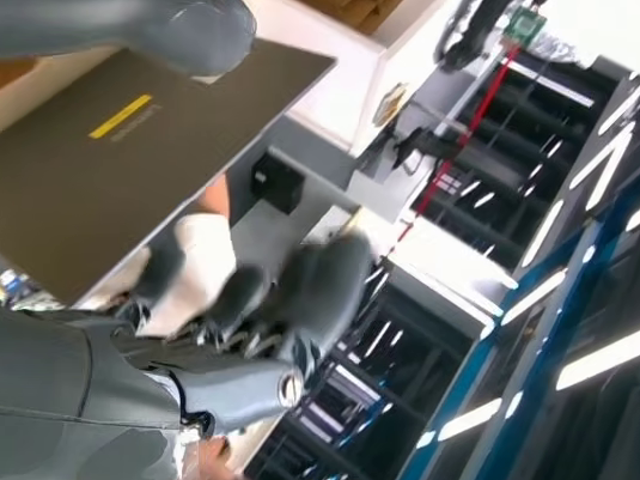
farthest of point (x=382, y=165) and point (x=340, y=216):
point (x=382, y=165)
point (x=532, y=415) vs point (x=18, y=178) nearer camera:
point (x=18, y=178)
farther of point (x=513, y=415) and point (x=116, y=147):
point (x=513, y=415)
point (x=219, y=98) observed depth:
0.50 m
